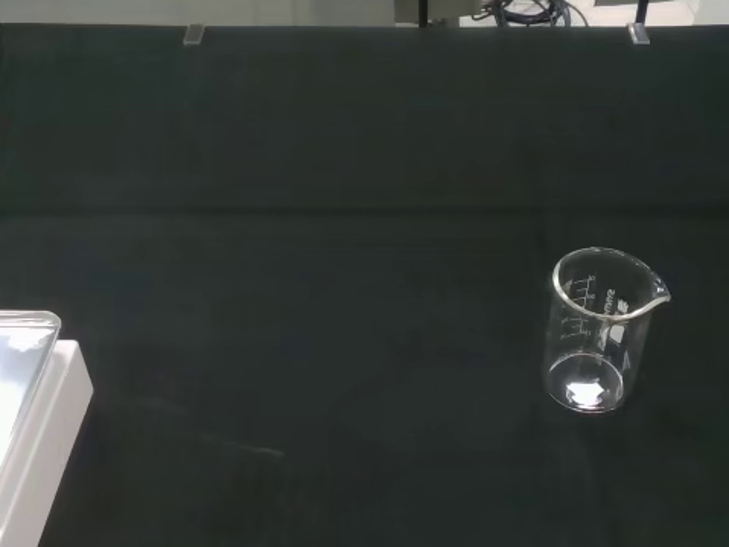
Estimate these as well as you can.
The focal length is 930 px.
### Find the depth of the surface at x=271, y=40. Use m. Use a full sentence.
Along the camera's viewing axis, the surface at x=271, y=40 is 1.045 metres out.

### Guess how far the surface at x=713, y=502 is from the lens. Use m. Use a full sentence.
By my estimate, the surface at x=713, y=502 is 0.587 metres from the camera.

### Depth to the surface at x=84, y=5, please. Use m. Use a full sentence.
By my estimate, the surface at x=84, y=5 is 1.699 metres from the camera.

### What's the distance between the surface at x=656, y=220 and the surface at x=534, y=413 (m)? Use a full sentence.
distance from the surface at x=656, y=220 to the surface at x=534, y=413 is roughly 0.248 metres

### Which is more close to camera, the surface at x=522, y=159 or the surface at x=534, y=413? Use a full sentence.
Between the surface at x=534, y=413 and the surface at x=522, y=159, the nearer to the camera turns out to be the surface at x=534, y=413.

